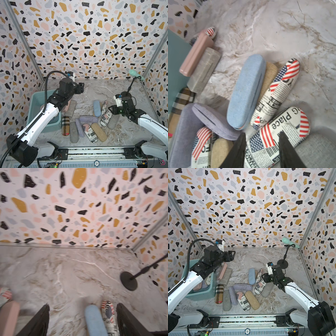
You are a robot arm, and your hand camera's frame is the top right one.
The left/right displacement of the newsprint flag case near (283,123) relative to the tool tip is 0.040 meters to the right.
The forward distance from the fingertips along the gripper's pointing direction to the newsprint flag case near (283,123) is 0.065 meters.
